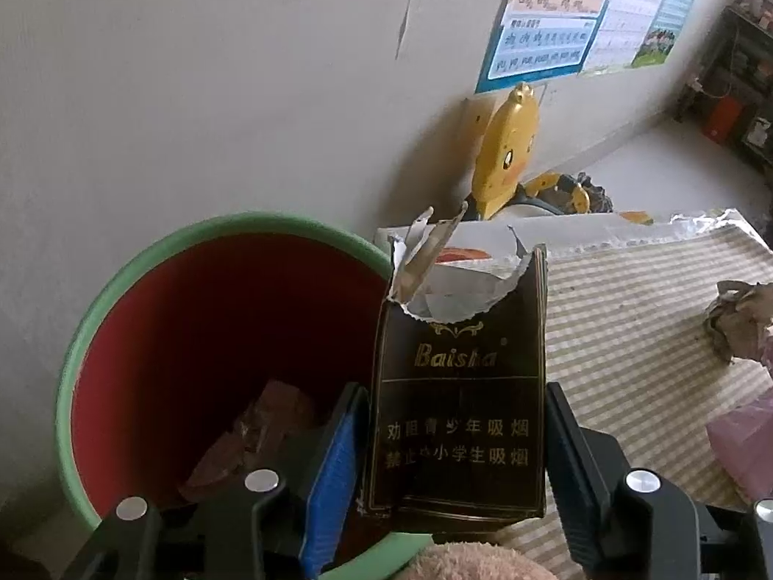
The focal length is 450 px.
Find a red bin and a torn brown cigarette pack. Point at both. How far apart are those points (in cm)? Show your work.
Red bin: at (84, 347), depth ≈ 20.0 cm
Torn brown cigarette pack: at (460, 415), depth ≈ 10.1 cm
Gap across the image ≈ 22.0 cm
Depth gap = 20.0 - 10.1 = 9.9 cm
Straight-line distance = sqrt(gap across the image^2 + depth gap^2) = sqrt(22.0^2 + 9.9^2) = 24.1 cm
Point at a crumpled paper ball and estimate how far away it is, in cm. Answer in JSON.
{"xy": [743, 316], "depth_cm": 33.1}
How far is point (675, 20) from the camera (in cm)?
118.8
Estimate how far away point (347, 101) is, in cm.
49.1
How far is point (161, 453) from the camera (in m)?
0.283
